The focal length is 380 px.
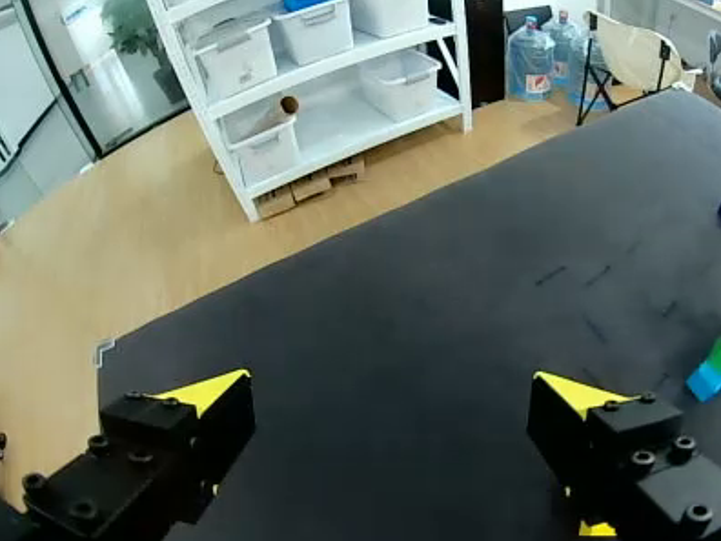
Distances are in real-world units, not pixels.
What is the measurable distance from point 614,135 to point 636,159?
0.065m

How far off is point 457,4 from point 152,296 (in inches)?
70.13

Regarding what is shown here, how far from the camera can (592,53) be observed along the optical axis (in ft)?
4.452

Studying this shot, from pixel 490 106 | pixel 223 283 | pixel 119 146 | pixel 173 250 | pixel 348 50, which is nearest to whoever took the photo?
pixel 348 50

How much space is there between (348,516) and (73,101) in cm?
323.2

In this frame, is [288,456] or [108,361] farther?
[108,361]

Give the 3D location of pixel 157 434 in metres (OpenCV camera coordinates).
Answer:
(-0.043, 0.035, 0.068)

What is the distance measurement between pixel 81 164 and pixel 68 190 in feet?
0.883

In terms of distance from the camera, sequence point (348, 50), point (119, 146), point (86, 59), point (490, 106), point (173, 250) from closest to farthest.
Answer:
point (348, 50) → point (173, 250) → point (490, 106) → point (86, 59) → point (119, 146)

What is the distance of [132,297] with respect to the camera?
4.921 ft

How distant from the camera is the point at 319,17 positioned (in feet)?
3.716

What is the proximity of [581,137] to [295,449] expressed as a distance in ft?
1.856

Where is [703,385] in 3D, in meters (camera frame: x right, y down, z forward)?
(0.304, 0.114, 0.230)

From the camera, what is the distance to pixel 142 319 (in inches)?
55.47

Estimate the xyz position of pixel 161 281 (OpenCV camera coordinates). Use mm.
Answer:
(-878, 63, 1528)

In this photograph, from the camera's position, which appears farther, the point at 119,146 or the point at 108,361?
the point at 119,146

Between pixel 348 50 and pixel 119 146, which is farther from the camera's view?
pixel 119 146

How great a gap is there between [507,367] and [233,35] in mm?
1284

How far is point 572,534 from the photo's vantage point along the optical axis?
0.702ft

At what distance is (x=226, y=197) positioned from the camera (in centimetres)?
179.0

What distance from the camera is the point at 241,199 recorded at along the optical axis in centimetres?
155.4

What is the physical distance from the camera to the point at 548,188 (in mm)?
441

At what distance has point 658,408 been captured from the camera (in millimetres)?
65
